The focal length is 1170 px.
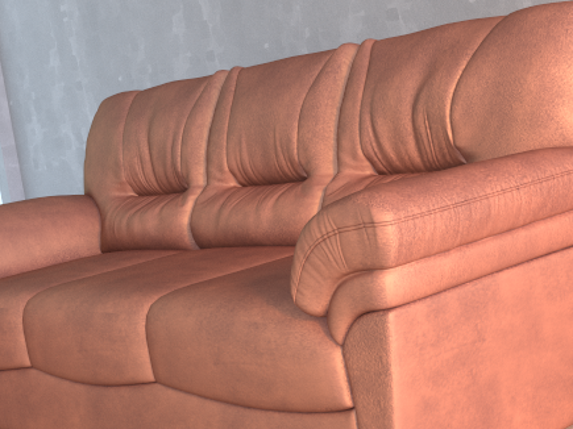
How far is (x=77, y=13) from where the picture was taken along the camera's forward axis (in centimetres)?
569

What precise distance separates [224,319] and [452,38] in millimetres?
966

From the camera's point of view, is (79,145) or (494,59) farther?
(79,145)

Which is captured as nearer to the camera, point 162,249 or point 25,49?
point 162,249

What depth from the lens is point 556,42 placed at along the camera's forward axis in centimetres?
266

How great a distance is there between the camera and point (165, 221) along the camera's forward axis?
3536mm

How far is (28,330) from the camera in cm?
305

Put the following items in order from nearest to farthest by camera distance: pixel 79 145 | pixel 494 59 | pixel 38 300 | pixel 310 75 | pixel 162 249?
pixel 494 59
pixel 38 300
pixel 310 75
pixel 162 249
pixel 79 145

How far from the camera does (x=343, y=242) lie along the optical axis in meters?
2.14

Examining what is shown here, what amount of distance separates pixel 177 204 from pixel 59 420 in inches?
31.6

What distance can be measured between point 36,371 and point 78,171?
294 cm

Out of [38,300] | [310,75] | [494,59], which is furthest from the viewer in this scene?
[310,75]

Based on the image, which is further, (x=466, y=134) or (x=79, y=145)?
(x=79, y=145)

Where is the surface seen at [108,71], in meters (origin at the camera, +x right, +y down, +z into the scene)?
(-0.86, -0.69, 5.58)

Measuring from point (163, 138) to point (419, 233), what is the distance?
5.57 feet

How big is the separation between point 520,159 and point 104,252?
1.85m

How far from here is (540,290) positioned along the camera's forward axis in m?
2.42

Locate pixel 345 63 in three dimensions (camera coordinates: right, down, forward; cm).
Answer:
(16, -41, 319)

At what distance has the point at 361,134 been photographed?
3.03 metres

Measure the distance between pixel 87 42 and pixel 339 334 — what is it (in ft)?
12.4

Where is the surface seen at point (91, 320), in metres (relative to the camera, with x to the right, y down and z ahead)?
(-0.47, 0.26, 2.81)

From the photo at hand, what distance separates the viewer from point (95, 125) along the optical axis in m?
4.02

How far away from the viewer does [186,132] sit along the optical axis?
11.8ft
